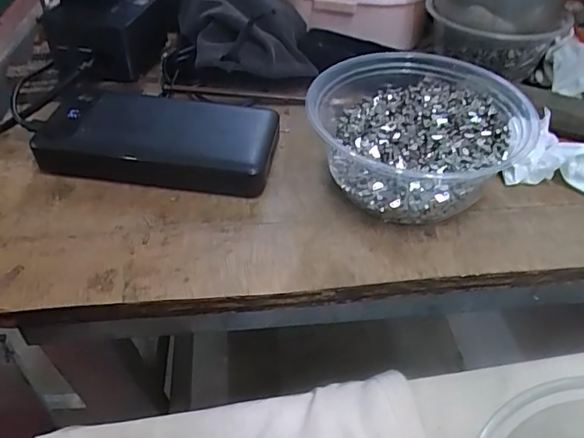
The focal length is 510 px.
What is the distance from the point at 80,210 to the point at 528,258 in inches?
10.75

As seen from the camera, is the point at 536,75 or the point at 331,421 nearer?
the point at 331,421

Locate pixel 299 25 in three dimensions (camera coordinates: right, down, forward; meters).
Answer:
(0.006, -0.174, 0.455)

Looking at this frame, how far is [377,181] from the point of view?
0.306 m

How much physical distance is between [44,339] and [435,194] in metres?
0.259

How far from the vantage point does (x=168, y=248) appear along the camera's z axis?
0.298 m

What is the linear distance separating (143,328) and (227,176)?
0.357ft

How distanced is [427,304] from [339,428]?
0.118 m

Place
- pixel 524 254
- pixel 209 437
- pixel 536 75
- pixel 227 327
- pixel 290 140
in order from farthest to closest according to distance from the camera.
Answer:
1. pixel 536 75
2. pixel 290 140
3. pixel 227 327
4. pixel 524 254
5. pixel 209 437

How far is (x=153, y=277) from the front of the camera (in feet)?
0.925

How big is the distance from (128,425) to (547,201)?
0.286m

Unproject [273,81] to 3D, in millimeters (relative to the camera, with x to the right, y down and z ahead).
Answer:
(-15, -109, 404)

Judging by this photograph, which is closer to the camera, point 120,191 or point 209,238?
point 209,238

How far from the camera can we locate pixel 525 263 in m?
0.289

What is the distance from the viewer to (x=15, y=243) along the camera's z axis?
297 mm

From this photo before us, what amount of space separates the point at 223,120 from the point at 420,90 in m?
0.138

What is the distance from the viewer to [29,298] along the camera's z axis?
0.879 ft

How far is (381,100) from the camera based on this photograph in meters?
0.353

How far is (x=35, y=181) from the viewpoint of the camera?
34.2 centimetres

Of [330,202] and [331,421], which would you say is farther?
[330,202]

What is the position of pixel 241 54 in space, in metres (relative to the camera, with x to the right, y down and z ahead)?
(-0.040, -0.131, 0.404)

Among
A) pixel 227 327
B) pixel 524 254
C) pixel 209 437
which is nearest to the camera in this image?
pixel 209 437

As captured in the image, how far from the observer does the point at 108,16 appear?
40.1 cm
